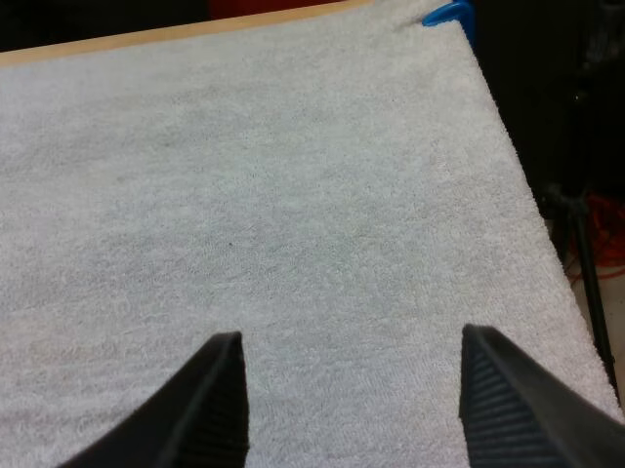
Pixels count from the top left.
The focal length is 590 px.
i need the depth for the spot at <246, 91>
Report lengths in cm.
Around 57.1 centimeters.
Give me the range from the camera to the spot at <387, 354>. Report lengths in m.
0.369 meters from the camera.
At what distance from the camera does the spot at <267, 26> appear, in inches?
Its depth is about 24.6 inches.
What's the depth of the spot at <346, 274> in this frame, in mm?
It's roughly 418 millimeters from the lens.
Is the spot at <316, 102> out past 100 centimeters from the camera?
no
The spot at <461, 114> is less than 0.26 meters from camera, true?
no
